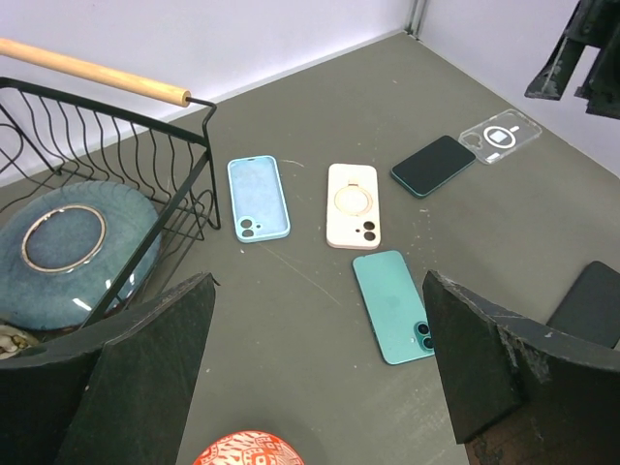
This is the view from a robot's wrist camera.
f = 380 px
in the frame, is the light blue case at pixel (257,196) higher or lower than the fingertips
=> Higher
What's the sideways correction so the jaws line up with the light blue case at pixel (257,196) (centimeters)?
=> left 9.1
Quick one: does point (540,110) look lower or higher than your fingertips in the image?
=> Higher
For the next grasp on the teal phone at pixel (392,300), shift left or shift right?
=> right
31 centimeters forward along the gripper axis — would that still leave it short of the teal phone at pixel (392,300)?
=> No
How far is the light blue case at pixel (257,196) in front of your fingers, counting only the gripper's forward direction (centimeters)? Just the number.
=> 32.6
